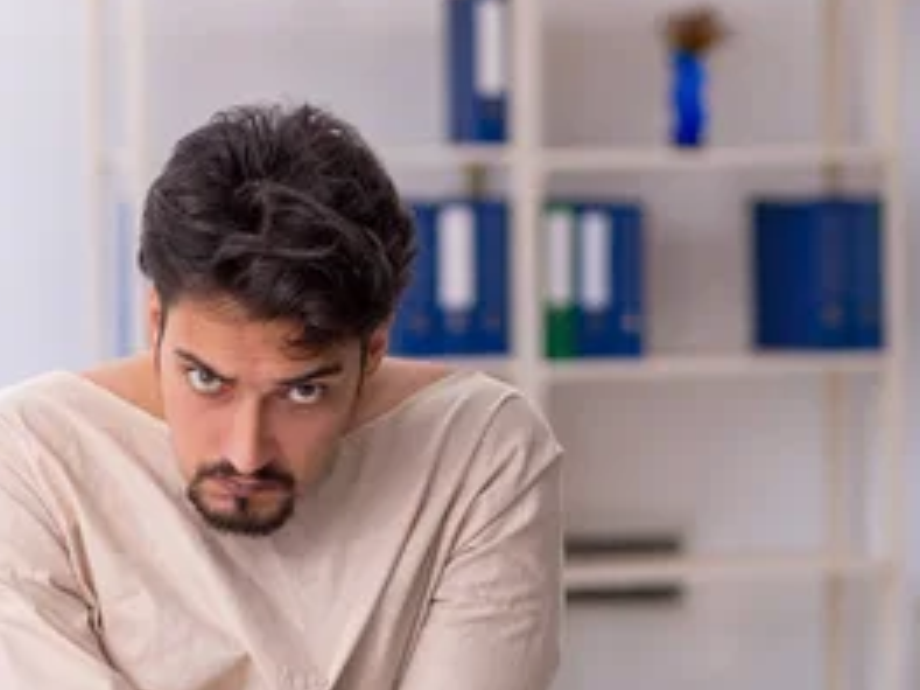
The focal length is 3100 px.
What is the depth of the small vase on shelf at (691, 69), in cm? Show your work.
Edges: (696, 7), (696, 150)
Physical span ≈ 29.6 cm
Span in pixels = 150 - 7 = 143 px
Depth = focal length · physical span / span in pixels = 3100 · 29.6 / 143 = 641.7 cm
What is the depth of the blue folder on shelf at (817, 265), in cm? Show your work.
Edges: (818, 197), (818, 352)
Physical span ≈ 31.6 cm
Span in pixels = 352 - 197 = 155 px
Depth = focal length · physical span / span in pixels = 3100 · 31.6 / 155 = 632.0 cm
